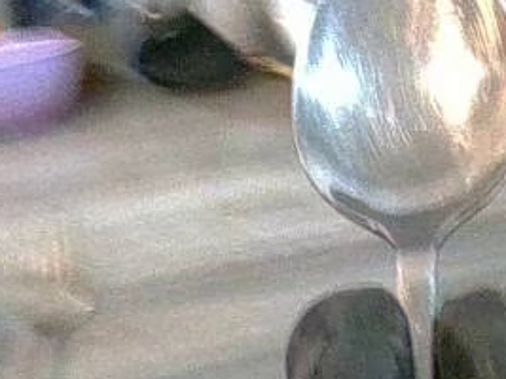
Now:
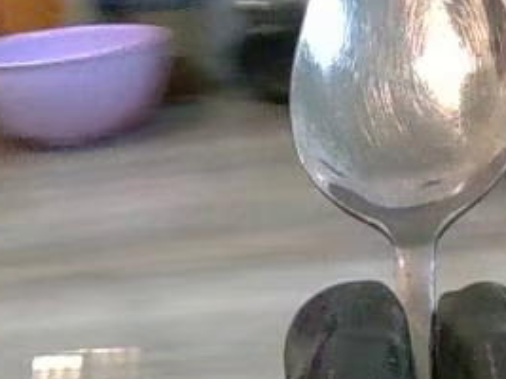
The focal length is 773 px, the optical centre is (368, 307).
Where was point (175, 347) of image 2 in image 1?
[106, 235]
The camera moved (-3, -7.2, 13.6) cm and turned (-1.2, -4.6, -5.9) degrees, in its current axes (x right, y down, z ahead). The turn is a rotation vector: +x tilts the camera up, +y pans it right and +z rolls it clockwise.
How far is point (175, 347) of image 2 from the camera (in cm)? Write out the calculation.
Same point in image 1: (106, 235)
Lens distortion: small
With the camera's turn undone = (106, 235) rotated by (1.2, 4.6, 5.9) degrees = (182, 198)
Parallax in y = 198 - 347 = -149 px
Pixels from centre = 198 - 307 = -109 px
Depth = (focal length * move down - pixels from centre * move ahead) / parallax = (773 * (-7.2) - (-109) * 13.6) / (-149) = (-5565.6 - (-1482.4)) / (-149) = -4083.2 / (-149) = 27.4 cm
